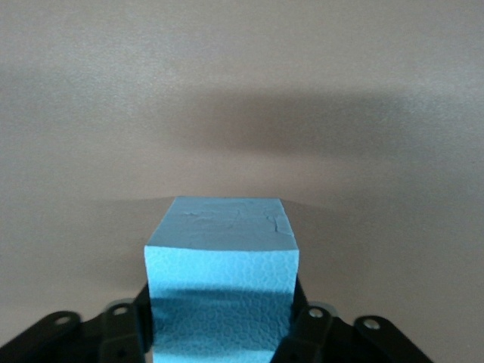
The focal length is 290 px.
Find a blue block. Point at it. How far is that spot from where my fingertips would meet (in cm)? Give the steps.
Where the fingertips would meet: at (225, 295), depth ≈ 16.4 cm
Blue block: at (222, 255), depth ≈ 11.3 cm
Ahead = object depth - fingertip depth = 11.3 - 16.4 = -5.1 cm
Right of the fingertips ≈ 0.2 cm
Down from the fingertips ≈ -3.5 cm
Total distance = sqrt(ahead^2 + right^2 + down^2) = sqrt((-5.1)^2 + 0.2^2 + (-3.5)^2) = 6.2 cm
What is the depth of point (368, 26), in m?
0.144
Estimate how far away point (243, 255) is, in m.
0.113
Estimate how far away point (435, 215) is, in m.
0.172
